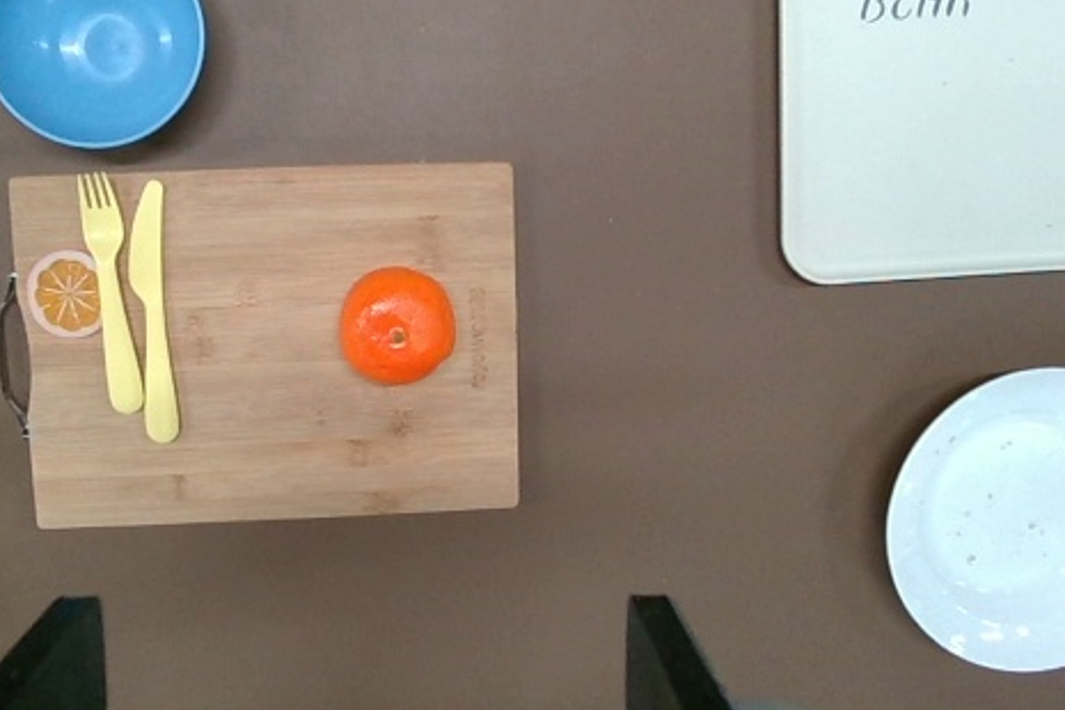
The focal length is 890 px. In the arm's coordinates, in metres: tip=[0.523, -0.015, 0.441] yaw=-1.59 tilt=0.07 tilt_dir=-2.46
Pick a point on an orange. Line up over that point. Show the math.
Orange: pixel (399, 326)
Spot straight below the gripper: (380, 296)
Gap right in the picture ≈ 0.011 m
Gap up in the picture ≈ -0.018 m
Picture right, in the arm's axes = (cos(yaw), sin(yaw)) = (cos(-1.59), sin(-1.59)) = (-0.019, -1.000)
Picture up, in the arm's axes = (-sin(yaw), cos(yaw)) = (1.000, -0.019)
Move = gap right * picture right + gap up * picture up = 0.011 * (-0.019, -1.000) + (-0.018) * (1.000, -0.019) = (-0.018, -0.011) m
Target = tip + move = (0.523, -0.015) + (-0.018, -0.011) = (0.505, -0.026) m
Length of the move = sqrt((-0.018)^2 + (-0.011)^2) = 0.021 m
Lined up to begin with (within 0.02 m)? 0.021 >= 0.02, so no
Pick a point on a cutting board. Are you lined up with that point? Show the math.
Cutting board: pixel (292, 436)
Spot straight below the gripper: (380, 296)
Gap right in the picture ≈ -0.062 m
Gap up in the picture ≈ -0.101 m
Picture right, in the arm's axes = (cos(yaw), sin(yaw)) = (cos(-1.59), sin(-1.59)) = (-0.019, -1.000)
Picture up, in the arm's axes = (-sin(yaw), cos(yaw)) = (1.000, -0.019)
Move = gap right * picture right + gap up * picture up = -0.062 * (-0.019, -1.000) + (-0.101) * (1.000, -0.019) = (-0.100, 0.064) m
Target = tip + move = (0.523, -0.015) + (-0.100, 0.064) = (0.423, 0.049) m
Length of the move = sqrt((-0.100)^2 + 0.064^2) = 0.119 m
Lined up (within 0.02 m)? 0.119 >= 0.02, so no
